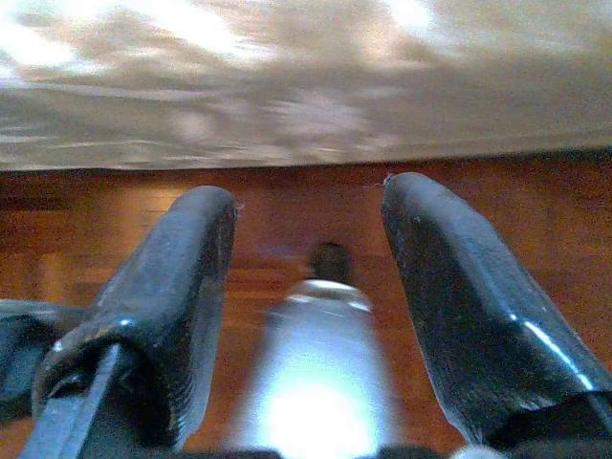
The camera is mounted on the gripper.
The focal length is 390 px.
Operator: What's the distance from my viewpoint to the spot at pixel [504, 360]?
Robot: 0.057 m
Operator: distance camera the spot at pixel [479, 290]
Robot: 0.059 m
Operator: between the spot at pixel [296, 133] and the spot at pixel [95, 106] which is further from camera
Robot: The spot at pixel [296, 133]
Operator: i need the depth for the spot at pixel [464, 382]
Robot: 0.065 m
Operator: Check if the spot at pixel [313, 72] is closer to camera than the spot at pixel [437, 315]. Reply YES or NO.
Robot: NO
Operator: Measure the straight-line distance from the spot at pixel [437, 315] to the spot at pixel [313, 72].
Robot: 0.243 m
